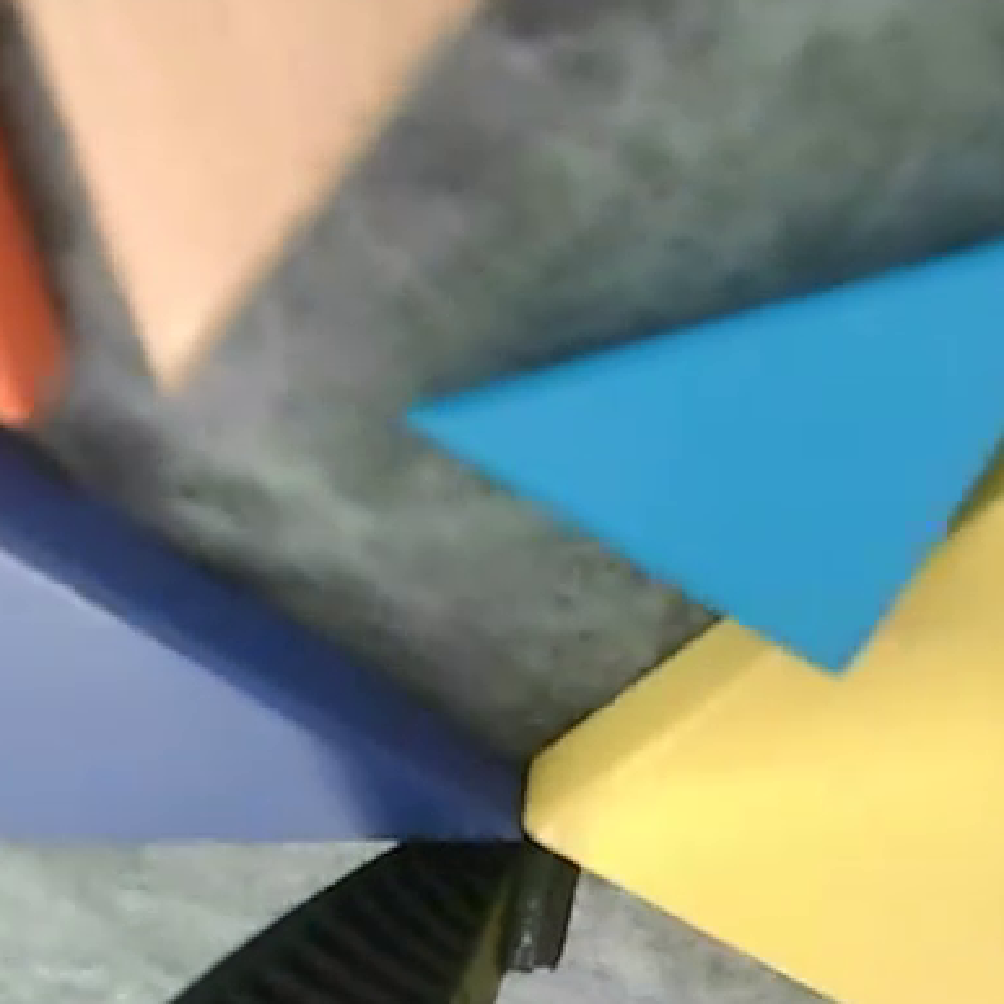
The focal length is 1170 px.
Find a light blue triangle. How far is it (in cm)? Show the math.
Position in the image: (797, 452)
Edges: (775, 303), (867, 636)
Apparent span = sqrt((867 - 775)^2 + (636 - 303)^2) = 345 px
Actual span ≈ 2.5 cm
Distance = focal length * actual span / apparent span = 1170 * 2.5 / 345 = 8.5 cm
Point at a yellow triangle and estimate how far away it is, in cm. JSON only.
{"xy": [927, 795], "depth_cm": 9.8}
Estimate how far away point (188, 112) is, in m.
0.067
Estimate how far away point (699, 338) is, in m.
0.075
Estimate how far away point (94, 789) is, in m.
0.100
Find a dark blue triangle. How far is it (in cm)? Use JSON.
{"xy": [68, 660], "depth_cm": 9.1}
